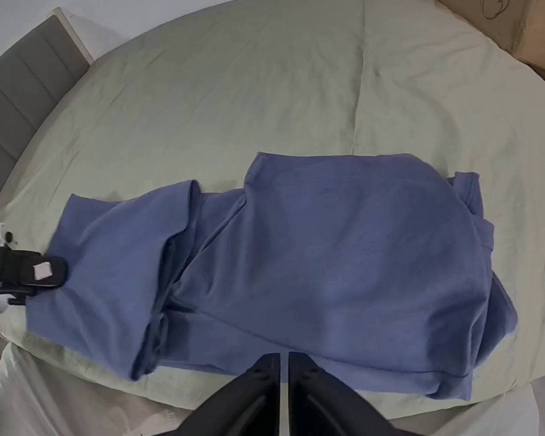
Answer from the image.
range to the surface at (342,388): 0.069 metres
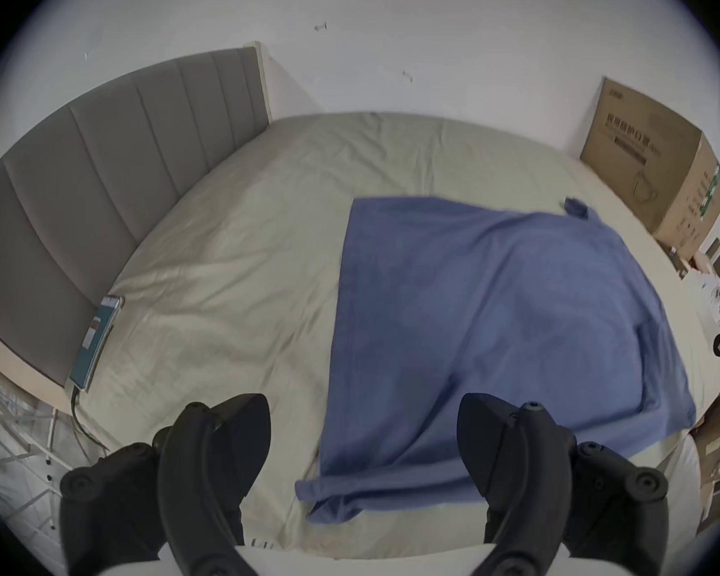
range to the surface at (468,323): 0.239 metres
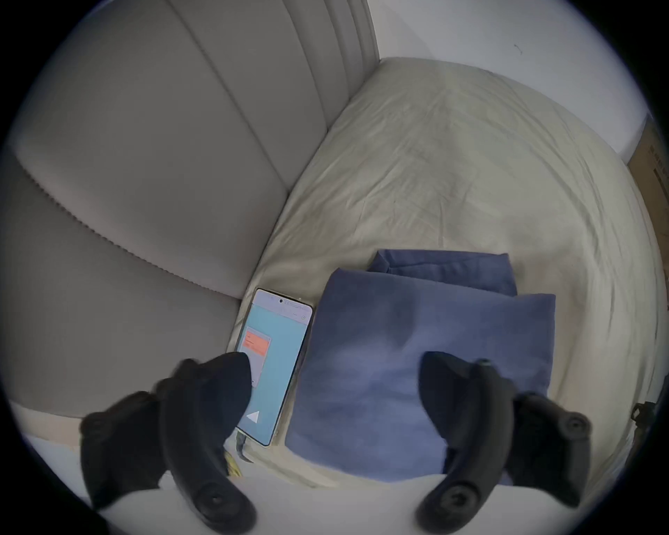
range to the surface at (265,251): 0.245 metres
